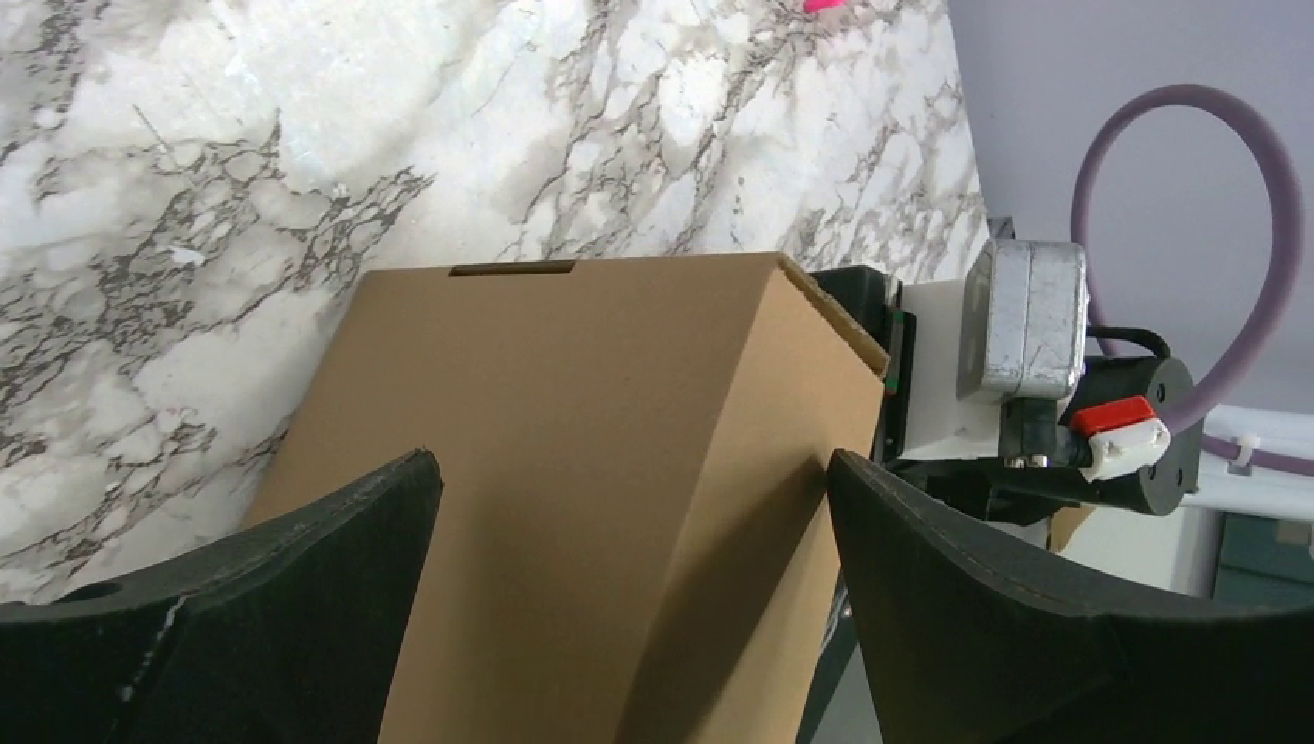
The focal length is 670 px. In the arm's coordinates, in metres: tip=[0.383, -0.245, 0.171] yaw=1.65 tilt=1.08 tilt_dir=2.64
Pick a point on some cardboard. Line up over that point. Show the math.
Cardboard: at (631, 394)
Spot straight below the gripper: (630, 464)
Gap right in the image ≈ -0.010 m
Gap up in the image ≈ 0.016 m
Image right, in the arm's axes = (cos(yaw), sin(yaw)) = (cos(1.65), sin(1.65)) = (-0.079, 0.997)
Image up, in the arm's axes = (-sin(yaw), cos(yaw)) = (-0.997, -0.079)
Move = gap right × image right + gap up × image up = -0.010 × (-0.079, 0.997) + 0.016 × (-0.997, -0.079) = (-0.015, -0.011) m
Target = tip + move = (0.383, -0.245) + (-0.015, -0.011) = (0.368, -0.256) m
Distance to move = √((-0.015)² + (-0.011)²) = 0.019 m
Lined up already (within 0.02 m)? 0.019 < 0.02, so yes
